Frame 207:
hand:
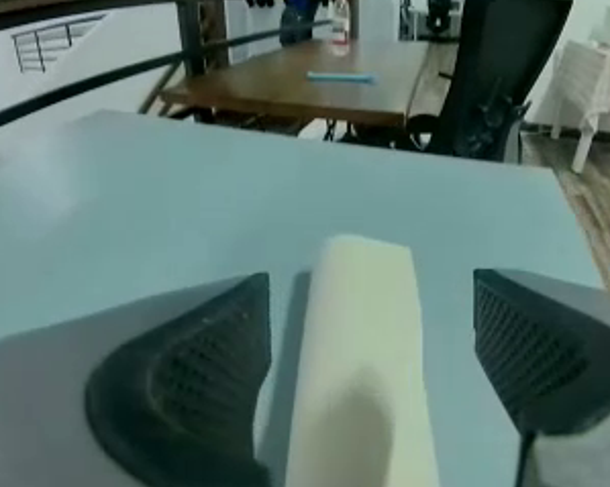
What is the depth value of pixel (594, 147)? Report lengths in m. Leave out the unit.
1.607

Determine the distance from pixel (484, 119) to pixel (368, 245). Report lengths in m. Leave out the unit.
0.661

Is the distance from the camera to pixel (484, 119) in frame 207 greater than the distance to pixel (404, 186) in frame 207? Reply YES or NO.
YES

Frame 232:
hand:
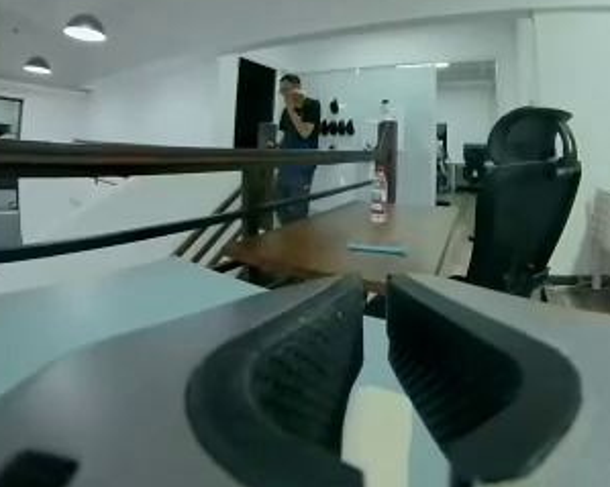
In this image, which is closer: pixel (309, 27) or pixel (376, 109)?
pixel (309, 27)

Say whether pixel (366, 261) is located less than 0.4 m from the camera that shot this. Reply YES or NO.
NO

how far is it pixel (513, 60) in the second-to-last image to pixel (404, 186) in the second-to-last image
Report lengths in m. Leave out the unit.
0.598

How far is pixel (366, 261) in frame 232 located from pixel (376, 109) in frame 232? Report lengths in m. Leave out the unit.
3.756

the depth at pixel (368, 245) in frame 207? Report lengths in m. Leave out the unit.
0.194

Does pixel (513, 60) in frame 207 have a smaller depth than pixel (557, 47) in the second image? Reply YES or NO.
YES

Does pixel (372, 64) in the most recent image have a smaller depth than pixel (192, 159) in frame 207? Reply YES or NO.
NO

